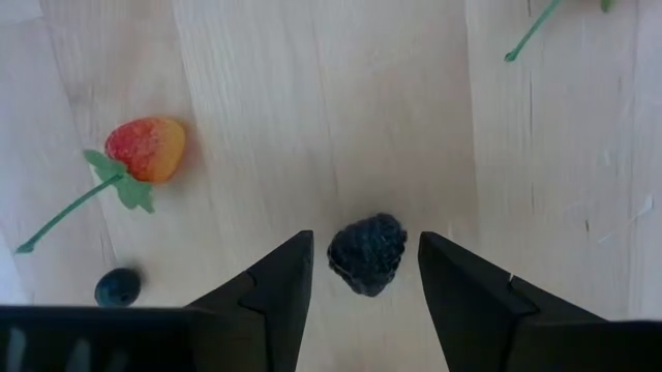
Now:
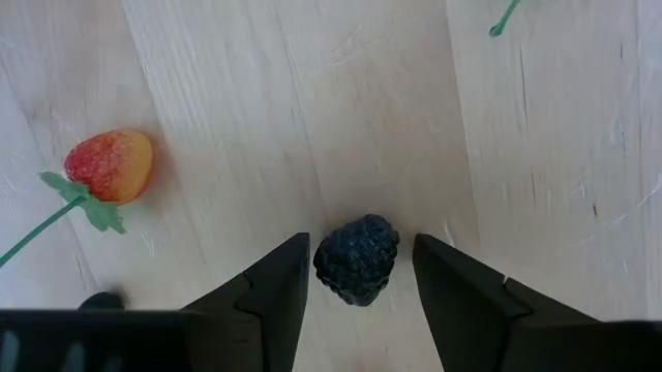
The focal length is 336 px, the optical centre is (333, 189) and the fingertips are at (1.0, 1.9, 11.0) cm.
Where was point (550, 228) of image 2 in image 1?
[546, 237]
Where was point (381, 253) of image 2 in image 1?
[390, 248]
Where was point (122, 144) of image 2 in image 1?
[160, 130]
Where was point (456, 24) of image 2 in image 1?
[475, 48]
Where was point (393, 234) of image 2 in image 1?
[402, 233]
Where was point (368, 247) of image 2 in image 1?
[380, 241]
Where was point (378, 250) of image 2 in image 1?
[388, 245]
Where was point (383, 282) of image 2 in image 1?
[390, 275]
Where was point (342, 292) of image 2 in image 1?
[353, 281]
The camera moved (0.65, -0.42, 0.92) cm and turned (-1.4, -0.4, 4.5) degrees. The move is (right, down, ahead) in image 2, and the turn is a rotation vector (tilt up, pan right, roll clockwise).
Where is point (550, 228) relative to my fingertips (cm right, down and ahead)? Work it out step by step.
Match in image 1: (546, 237)
Lens distortion: small
Without the rotation = (546, 237) rotated by (1.4, 0.4, -4.5) degrees = (552, 212)
Parallax in y = 212 - 228 = -16 px
Pixels from centre = 212 - 189 = 23 px
Depth = (focal length * move down - pixels from centre * move ahead) / parallax = (336 * (-0.42) - 23 * 0.92) / (-16) = (-141.12 - 21.16) / (-16) = -162.28 / (-16) = 10.1 cm
Right of the camera = (x - centre x) * depth / focal length = (550 - 333) * 10.1 / 336 = 6.5 cm
Down from the camera = (y - centre y) * depth / focal length = (228 - 189) * 10.1 / 336 = 1.2 cm
Offset = (right, down, depth) - fingertips = (6.5, 1.2, 10.1) - (1.0, 1.9, 11.0) = (5.5, -0.7, -0.9) cm
Between the fingers? no
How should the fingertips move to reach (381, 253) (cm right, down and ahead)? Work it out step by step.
Match in image 1: (390, 248)
Lens distortion: small
Without the rotation = (390, 248) rotated by (1.4, 0.4, -4.5) degrees = (396, 235)
Parallax in y = 235 - 253 = -18 px
Pixels from centre = 235 - 189 = 46 px
Depth = (focal length * move down - pixels from centre * move ahead) / parallax = (336 * (-0.42) - 46 * 0.92) / (-18) = (-141.12 - 42.32) / (-18) = -183.44 / (-18) = 10.2 cm
Right of the camera = (x - centre x) * depth / focal length = (381 - 333) * 10.2 / 336 = 1.5 cm
Down from the camera = (y - centre y) * depth / focal length = (253 - 189) * 10.2 / 336 = 1.9 cm
Offset = (right, down, depth) - fingertips = (1.5, 1.9, 10.2) - (1.0, 1.9, 11.0) = (0.5, 0.0, -0.8) cm
Between the fingers? yes
